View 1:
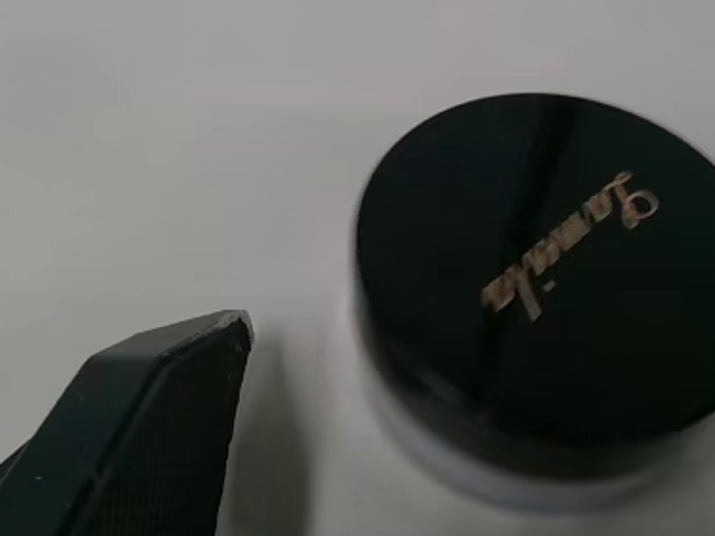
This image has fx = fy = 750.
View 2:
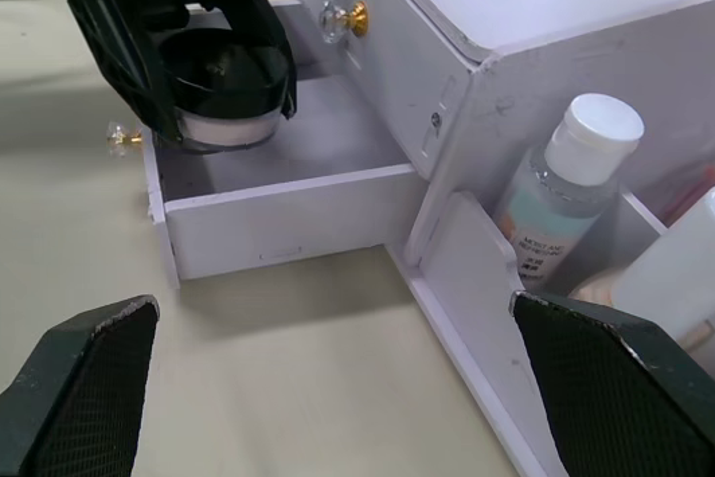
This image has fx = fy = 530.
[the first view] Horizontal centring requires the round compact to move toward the left.
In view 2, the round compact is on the left.
